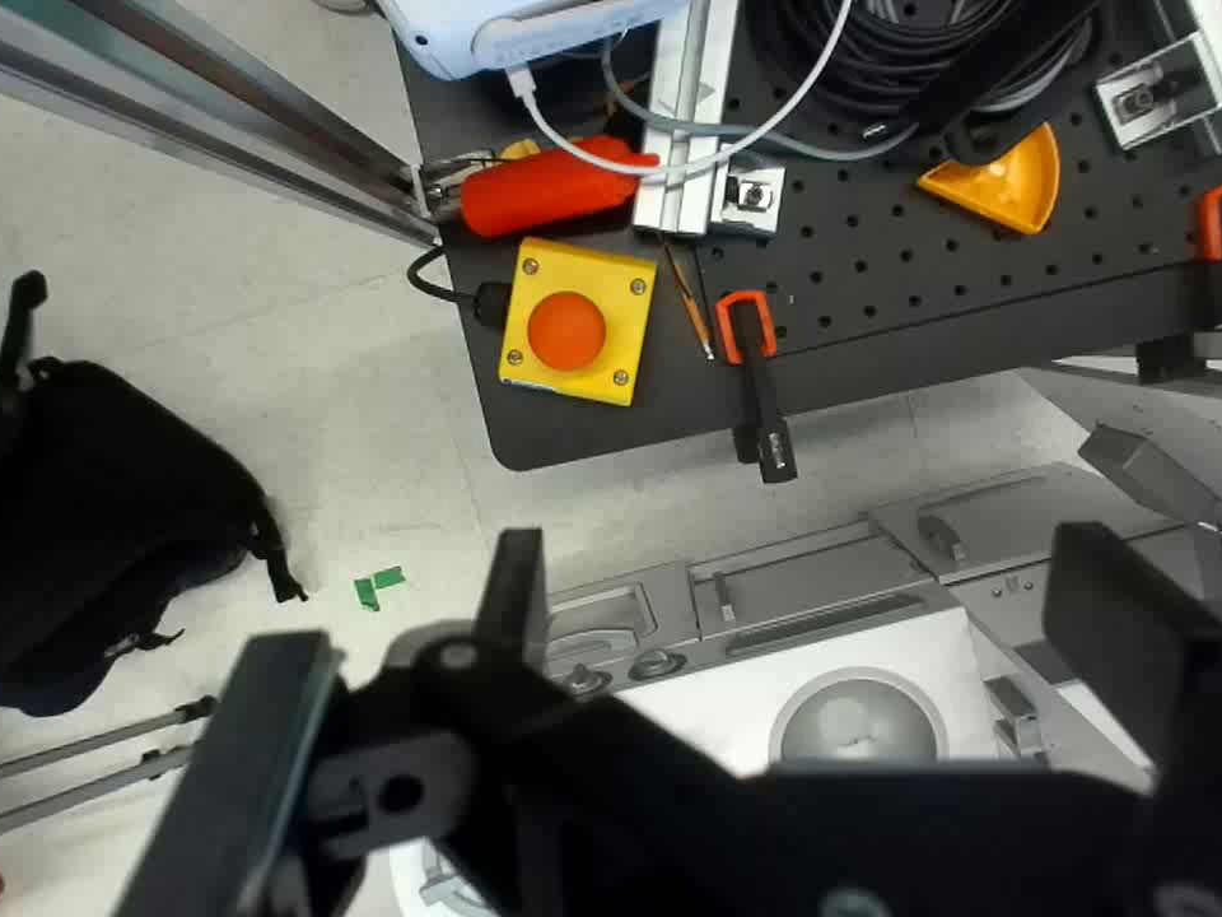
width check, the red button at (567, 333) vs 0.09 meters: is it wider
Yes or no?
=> No.
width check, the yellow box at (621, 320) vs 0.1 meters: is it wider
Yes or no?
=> No.
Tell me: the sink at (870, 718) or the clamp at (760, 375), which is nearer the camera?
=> The clamp.
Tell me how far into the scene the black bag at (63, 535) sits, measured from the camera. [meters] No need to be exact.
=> 1.13 meters.
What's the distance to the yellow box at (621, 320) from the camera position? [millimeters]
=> 490 millimeters.
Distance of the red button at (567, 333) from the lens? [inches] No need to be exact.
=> 18 inches.
